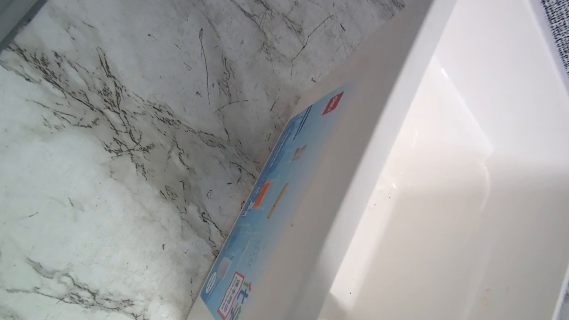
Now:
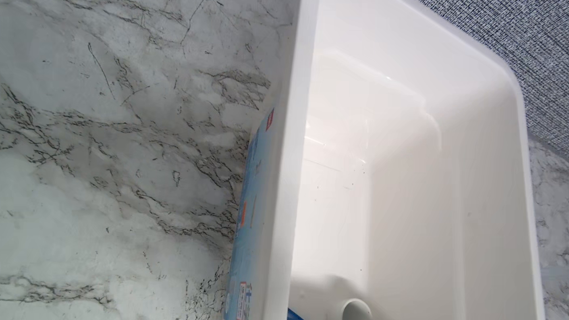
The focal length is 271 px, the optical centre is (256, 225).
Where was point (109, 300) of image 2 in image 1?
[146, 319]
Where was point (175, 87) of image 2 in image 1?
[272, 110]
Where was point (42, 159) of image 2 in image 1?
[118, 151]
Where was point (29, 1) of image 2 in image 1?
out of view
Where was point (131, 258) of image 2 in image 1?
[177, 282]
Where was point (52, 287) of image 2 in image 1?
[94, 293]
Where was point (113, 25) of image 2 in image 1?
[232, 16]
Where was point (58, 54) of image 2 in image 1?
[166, 32]
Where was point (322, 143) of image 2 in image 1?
[386, 213]
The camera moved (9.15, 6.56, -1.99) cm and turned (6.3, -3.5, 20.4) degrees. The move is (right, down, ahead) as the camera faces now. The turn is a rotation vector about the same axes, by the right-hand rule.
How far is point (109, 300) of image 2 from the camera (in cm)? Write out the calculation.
In image 1: (146, 319)
Lens distortion: small, but non-square pixels can throw off triangulation
Depth ≈ 25.4 cm
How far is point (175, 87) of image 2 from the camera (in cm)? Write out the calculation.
In image 1: (272, 110)
Lens distortion: small, but non-square pixels can throw off triangulation
Depth ≈ 31.1 cm
